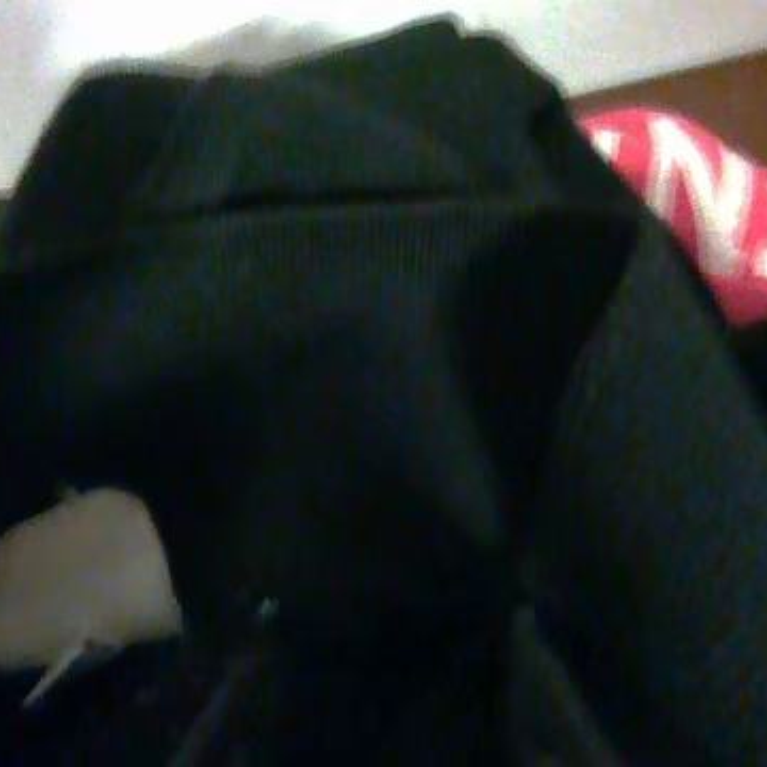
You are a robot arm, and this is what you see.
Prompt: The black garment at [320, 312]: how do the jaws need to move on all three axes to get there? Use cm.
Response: 1.1 centimetres left, 3.6 centimetres up, 3.0 centimetres forward

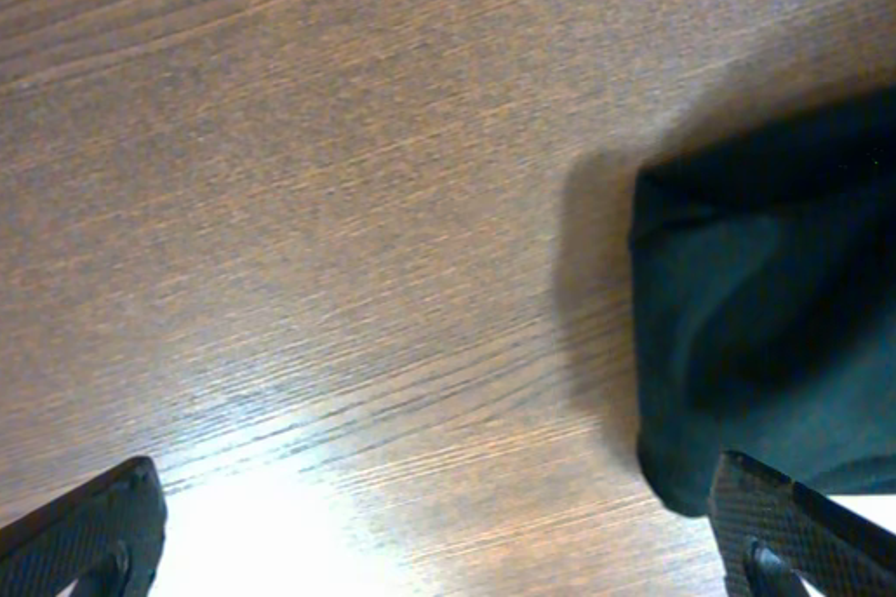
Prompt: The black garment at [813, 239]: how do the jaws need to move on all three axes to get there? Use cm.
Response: 13.0 centimetres right, 0.0 centimetres up, 11.2 centimetres forward

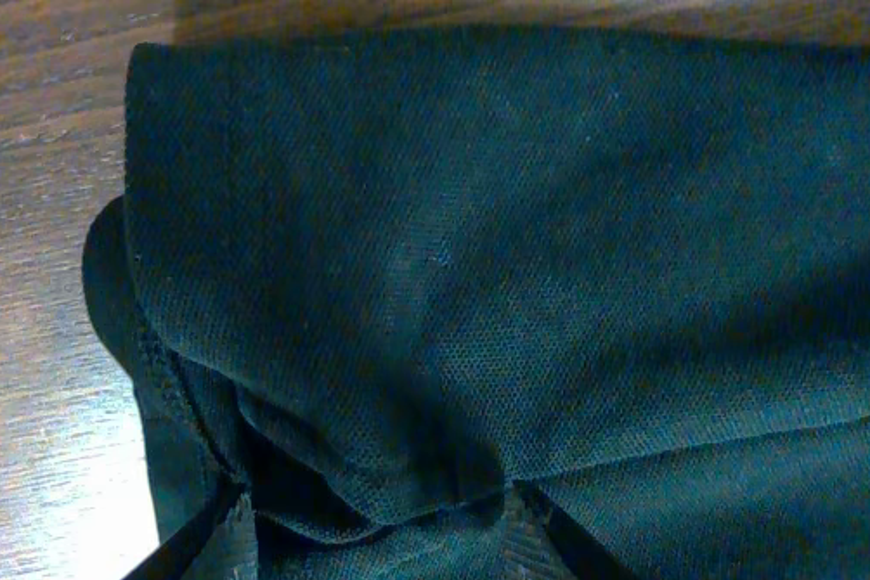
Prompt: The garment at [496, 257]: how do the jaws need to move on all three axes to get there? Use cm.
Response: 2.2 centimetres right, 3.5 centimetres up, 2.9 centimetres forward

